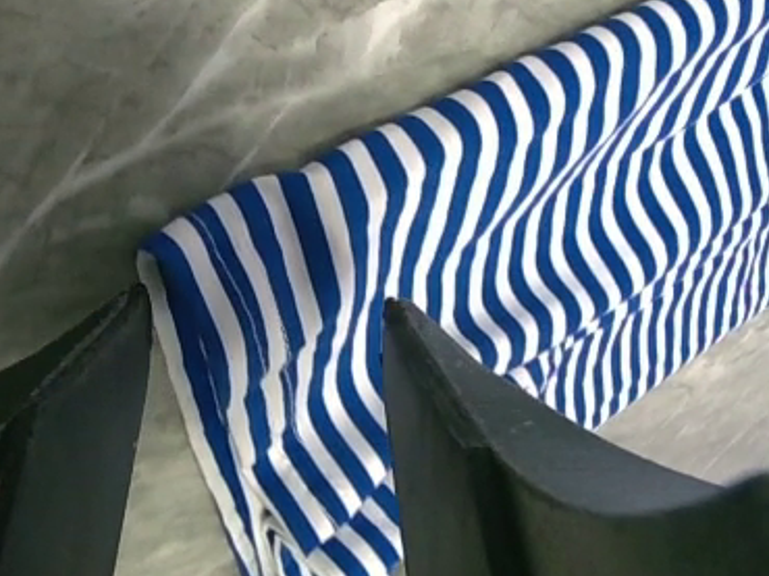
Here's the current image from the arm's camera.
Q1. How deep is the striped cloth near column 597, row 208 relative to the fingertips, in the gripper's pointing direction?
A1. It's 63 millimeters.

Q2. Tell me if the tool tip is pointed at the striped cloth near column 597, row 208 with no more than 44 millimeters of miss. True or false?
A2. false

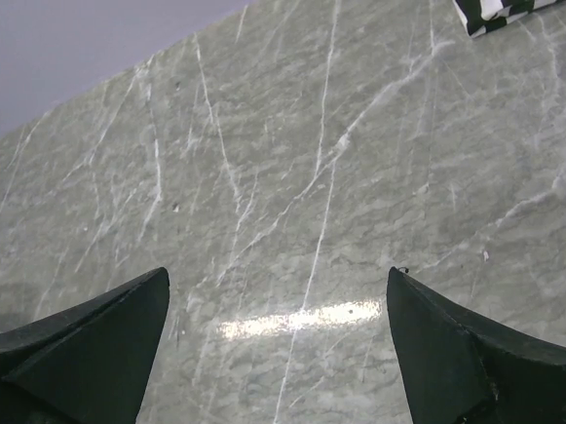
Q3. How deep is the striped cloth near column 481, row 17 relative to the fingertips, in the gripper's pointing direction?
A3. It's 314 millimeters.

